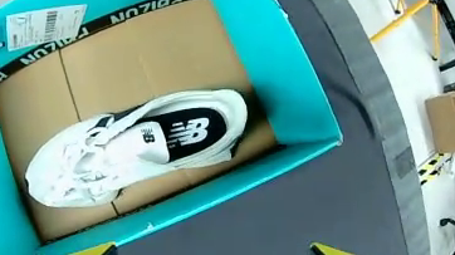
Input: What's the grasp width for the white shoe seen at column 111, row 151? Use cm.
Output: Roughly 7.3 cm.
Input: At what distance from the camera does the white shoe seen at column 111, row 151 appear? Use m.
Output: The white shoe seen at column 111, row 151 sits about 0.268 m away.
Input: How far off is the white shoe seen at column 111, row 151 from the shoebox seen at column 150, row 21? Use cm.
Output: I get 22.1 cm.
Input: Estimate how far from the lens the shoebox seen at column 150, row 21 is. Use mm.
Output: It's roughly 363 mm from the lens.
